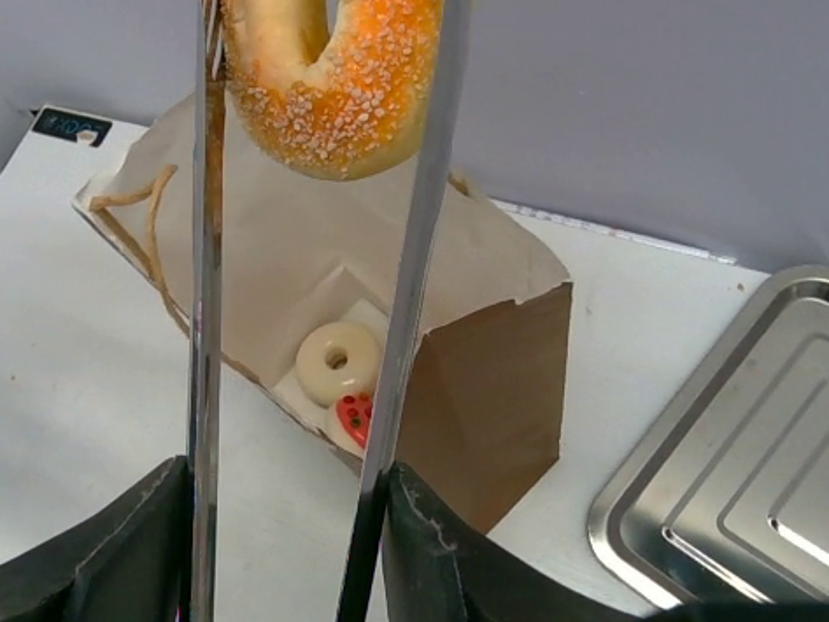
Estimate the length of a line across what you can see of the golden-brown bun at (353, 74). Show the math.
Actual size ≈ 4.6 cm
Endpoints: (228, 74), (432, 74)
Size in pixels = 432 − 228 = 204 px
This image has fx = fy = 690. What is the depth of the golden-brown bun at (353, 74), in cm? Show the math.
Distance from the camera = focal length × actual size ÷ size in pixels = 690 × 4.6 ÷ 204 = 15.6 cm
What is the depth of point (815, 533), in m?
0.424
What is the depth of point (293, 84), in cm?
15.2
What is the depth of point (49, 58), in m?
0.692
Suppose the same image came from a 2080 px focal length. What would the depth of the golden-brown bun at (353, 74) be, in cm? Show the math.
Distance from the camera = focal length × actual size ÷ size in pixels = 2080 × 4.6 ÷ 204 = 46.9 cm
